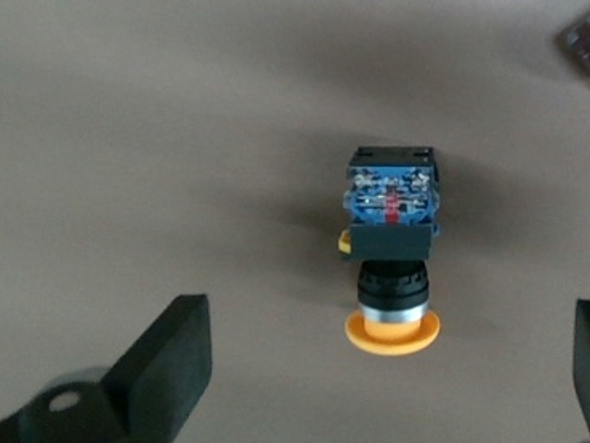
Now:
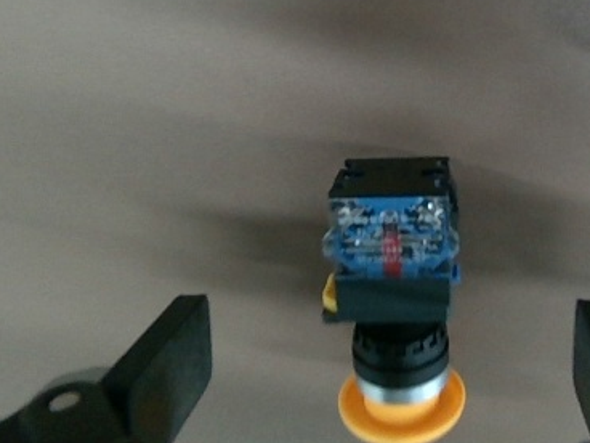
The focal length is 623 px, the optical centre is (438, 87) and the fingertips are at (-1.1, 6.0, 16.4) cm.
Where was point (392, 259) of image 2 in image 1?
[392, 211]
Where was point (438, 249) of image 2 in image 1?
[424, 205]
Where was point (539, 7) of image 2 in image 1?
[499, 42]
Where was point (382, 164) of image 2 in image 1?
[385, 149]
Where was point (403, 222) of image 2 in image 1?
[400, 185]
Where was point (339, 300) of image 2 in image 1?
[352, 243]
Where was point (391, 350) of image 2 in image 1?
[388, 282]
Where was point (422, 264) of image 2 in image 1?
[412, 216]
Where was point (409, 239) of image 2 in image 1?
[404, 198]
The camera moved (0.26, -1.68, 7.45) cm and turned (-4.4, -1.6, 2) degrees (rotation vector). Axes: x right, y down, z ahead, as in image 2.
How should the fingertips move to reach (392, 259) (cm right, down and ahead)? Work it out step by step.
Match in image 1: (392, 211)
Lens distortion: small
Without the rotation = (392, 211) rotated by (4.4, 1.6, -2) degrees = (413, 163)
Parallax in y = 163 - 259 = -96 px
Pixels from centre = 163 - 87 = 76 px
Depth = (focal length * move down - pixels from centre * move ahead) / parallax = (623 * (-1.68) - 76 * 7.45) / (-96) = (-1046.64 - 566.2) / (-96) = -1612.84 / (-96) = 16.8 cm
Right of the camera = (x - centre x) * depth / focal length = (392 - 438) * 16.8 / 623 = -1.2 cm
Down from the camera = (y - centre y) * depth / focal length = (259 - 87) * 16.8 / 623 = 4.6 cm
From the fingertips = (right, down, depth) - fingertips = (-1.2, 4.6, 16.8) - (-1.1, 6.0, 16.4) = (-0.1, -1.4, 0.4) cm
Between the fingers? maybe
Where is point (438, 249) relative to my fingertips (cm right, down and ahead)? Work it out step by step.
Match in image 1: (424, 205)
Lens distortion: small
Without the rotation = (424, 205) rotated by (4.4, 1.6, -2) degrees = (445, 156)
Parallax in y = 156 - 249 = -93 px
Pixels from centre = 156 - 87 = 69 px
Depth = (focal length * move down - pixels from centre * move ahead) / parallax = (623 * (-1.68) - 69 * 7.45) / (-93) = (-1046.64 - 514.05) / (-93) = -1560.69 / (-93) = 16.8 cm
Right of the camera = (x - centre x) * depth / focal length = (438 - 438) * 16.8 / 623 = 0.0 cm
Down from the camera = (y - centre y) * depth / focal length = (249 - 87) * 16.8 / 623 = 4.4 cm
From the fingertips = (right, down, depth) - fingertips = (0.0, 4.4, 16.8) - (-1.1, 6.0, 16.4) = (1.1, -1.6, 0.4) cm
Between the fingers? maybe
